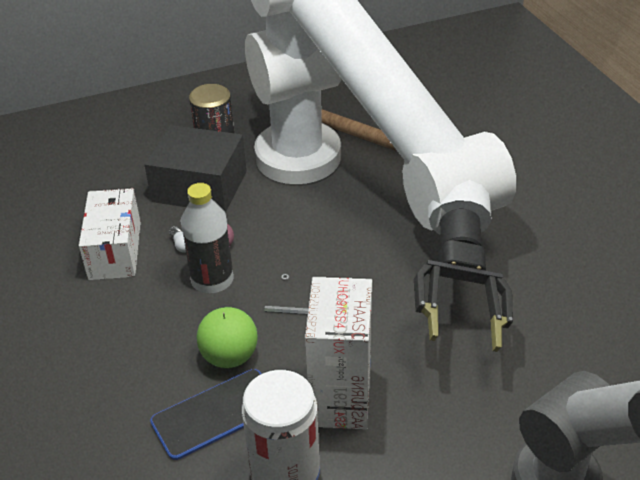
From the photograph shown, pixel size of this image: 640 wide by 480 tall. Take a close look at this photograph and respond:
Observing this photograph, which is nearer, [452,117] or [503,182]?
[503,182]

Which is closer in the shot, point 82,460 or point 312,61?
point 82,460

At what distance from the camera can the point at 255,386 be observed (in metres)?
0.968

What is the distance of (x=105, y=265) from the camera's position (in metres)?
1.284

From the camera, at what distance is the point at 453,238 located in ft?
3.794

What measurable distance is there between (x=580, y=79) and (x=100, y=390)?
105.0 centimetres

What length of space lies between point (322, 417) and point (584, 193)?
0.609 meters

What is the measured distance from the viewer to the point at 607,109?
1591mm

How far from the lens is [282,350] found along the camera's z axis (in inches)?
46.91

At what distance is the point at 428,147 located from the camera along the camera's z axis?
3.964 feet

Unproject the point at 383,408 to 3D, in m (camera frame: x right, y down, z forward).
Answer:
(0.079, 0.211, 1.117)

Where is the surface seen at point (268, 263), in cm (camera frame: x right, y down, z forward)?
(-7.6, 3.5, 131.7)

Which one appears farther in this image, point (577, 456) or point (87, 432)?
point (87, 432)

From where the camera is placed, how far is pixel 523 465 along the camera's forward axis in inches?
39.75

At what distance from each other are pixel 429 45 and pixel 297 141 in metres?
0.484

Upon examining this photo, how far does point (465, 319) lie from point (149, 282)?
0.455 meters

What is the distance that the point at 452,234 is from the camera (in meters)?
1.161

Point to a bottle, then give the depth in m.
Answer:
[206,241], 1.208 m
